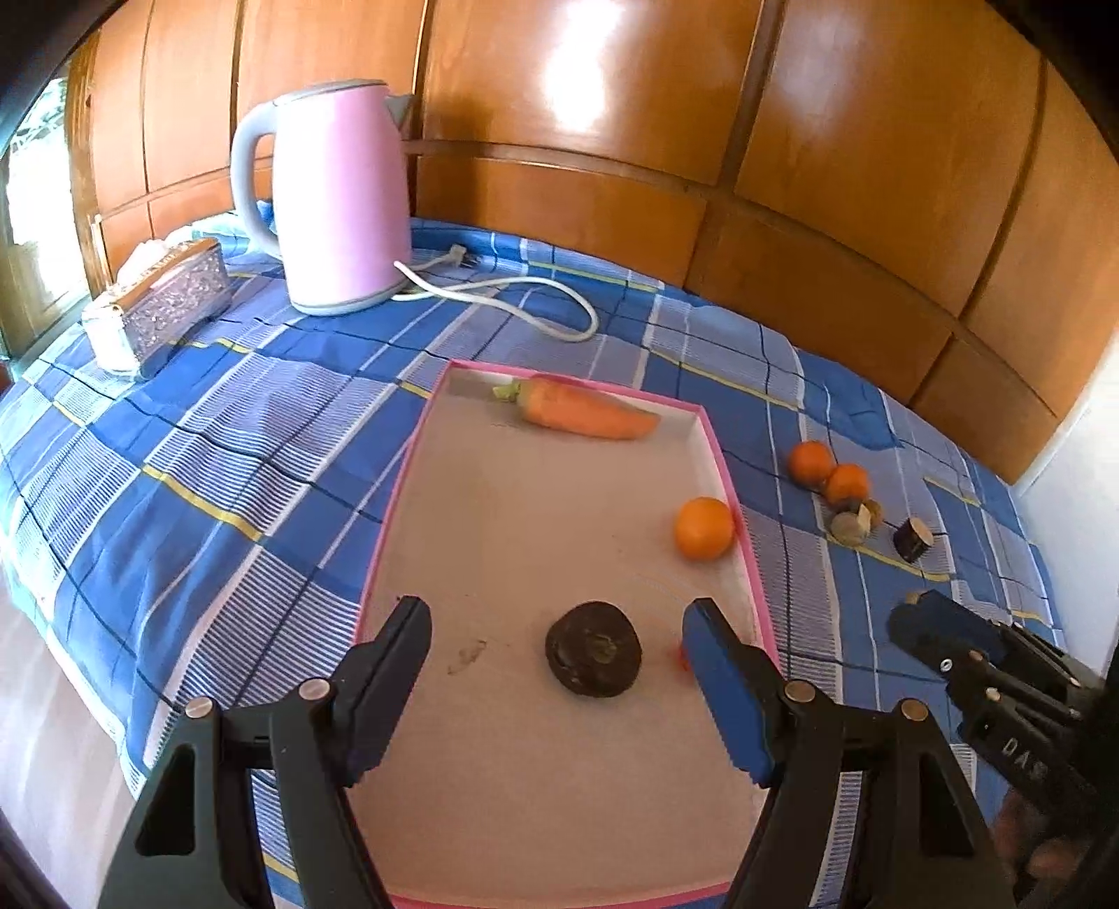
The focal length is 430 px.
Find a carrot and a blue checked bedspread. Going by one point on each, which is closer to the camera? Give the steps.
Carrot: pixel (545, 402), depth ≈ 27.4 cm
Blue checked bedspread: pixel (192, 522), depth ≈ 19.7 cm
Depths: 19.7 < 27.4
Answer: blue checked bedspread
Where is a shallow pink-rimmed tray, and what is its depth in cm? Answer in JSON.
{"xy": [515, 790], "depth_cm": 14.7}
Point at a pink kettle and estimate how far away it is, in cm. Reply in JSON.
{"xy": [340, 181], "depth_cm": 27.8}
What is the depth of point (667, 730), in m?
0.175
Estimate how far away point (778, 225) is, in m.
0.385
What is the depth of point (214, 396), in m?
0.275
